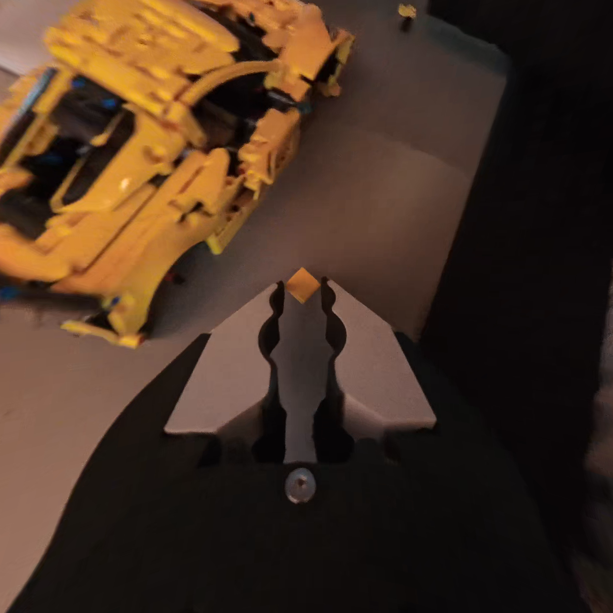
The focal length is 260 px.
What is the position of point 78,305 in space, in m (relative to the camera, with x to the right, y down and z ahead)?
(-0.090, -0.001, 0.101)

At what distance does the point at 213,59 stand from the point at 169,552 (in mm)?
177

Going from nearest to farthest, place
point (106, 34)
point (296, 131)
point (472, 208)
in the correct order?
point (106, 34)
point (296, 131)
point (472, 208)

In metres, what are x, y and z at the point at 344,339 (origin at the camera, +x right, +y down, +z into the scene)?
(0.014, 0.012, 0.095)

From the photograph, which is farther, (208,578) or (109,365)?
(109,365)

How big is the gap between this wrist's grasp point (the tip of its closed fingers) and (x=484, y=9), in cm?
25.8

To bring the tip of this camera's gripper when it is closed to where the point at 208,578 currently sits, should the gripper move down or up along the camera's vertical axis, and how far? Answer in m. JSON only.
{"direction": "down", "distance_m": 0.056}

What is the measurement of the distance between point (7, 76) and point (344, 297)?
0.849ft

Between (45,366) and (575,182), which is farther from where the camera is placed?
(575,182)

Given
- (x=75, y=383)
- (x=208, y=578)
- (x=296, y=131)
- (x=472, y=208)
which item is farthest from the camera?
(x=472, y=208)

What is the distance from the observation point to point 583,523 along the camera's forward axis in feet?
0.443

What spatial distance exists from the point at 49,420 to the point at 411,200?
26.7cm

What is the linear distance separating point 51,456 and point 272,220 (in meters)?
0.181

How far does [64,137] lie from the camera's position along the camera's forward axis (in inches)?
4.76

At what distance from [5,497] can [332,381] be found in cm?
17.9

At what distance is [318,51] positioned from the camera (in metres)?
0.156

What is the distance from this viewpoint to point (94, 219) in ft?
0.368

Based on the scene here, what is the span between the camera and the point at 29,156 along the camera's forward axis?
0.114 metres

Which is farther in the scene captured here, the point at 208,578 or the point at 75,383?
the point at 75,383

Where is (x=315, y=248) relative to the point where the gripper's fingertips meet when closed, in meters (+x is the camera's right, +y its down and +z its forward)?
(0.006, -0.026, 0.027)

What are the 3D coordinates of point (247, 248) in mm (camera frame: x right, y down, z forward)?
(-40, -39, 173)

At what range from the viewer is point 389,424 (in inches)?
2.54

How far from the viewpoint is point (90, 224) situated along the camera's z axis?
11.2 centimetres

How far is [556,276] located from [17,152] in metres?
0.301

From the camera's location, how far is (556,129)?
205mm

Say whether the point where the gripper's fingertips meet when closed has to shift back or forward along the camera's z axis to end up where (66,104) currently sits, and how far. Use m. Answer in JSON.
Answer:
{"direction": "back", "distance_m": 0.042}

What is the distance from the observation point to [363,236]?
0.186 metres
